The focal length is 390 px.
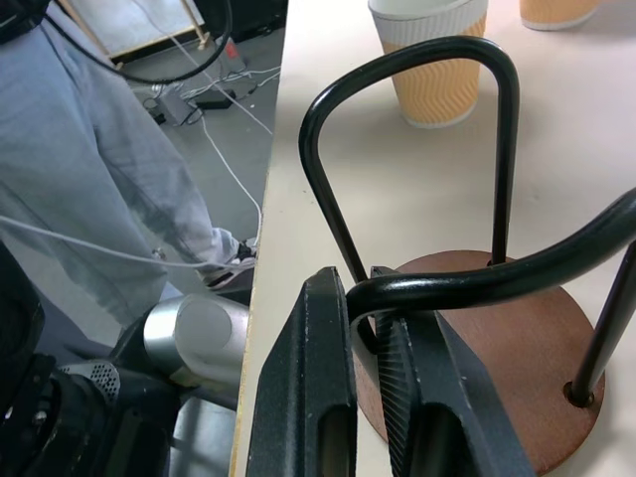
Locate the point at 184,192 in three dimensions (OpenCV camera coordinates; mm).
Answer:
(-330, -118, 1002)

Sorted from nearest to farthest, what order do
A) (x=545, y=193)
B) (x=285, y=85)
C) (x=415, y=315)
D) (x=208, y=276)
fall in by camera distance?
1. (x=415, y=315)
2. (x=545, y=193)
3. (x=285, y=85)
4. (x=208, y=276)

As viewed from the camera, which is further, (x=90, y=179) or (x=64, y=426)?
(x=90, y=179)

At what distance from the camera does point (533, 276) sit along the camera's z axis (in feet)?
0.21

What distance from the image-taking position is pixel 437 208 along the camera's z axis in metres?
0.23

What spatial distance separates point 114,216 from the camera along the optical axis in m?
0.82

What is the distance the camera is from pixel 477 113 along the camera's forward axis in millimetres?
269

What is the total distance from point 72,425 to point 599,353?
332 mm

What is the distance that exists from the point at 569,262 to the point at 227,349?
0.39 m

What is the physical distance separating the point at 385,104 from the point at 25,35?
67.0 cm

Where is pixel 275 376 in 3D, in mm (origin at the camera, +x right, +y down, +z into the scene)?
(-6, 23, 65)

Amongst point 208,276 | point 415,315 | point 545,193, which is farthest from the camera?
point 208,276

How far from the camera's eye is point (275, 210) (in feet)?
0.91

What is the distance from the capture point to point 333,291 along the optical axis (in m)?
0.08

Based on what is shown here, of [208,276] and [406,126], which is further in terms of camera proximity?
[208,276]

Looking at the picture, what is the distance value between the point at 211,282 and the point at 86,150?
549mm

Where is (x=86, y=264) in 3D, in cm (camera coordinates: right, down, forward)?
(-48.0, 5.6, 82.4)

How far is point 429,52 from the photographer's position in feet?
0.30

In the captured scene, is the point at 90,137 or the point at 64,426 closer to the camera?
the point at 64,426

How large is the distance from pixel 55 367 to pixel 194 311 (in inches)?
5.22

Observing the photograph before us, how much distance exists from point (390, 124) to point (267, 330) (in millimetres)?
174

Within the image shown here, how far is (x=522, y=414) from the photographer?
5.91 inches

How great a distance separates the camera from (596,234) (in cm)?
6.2
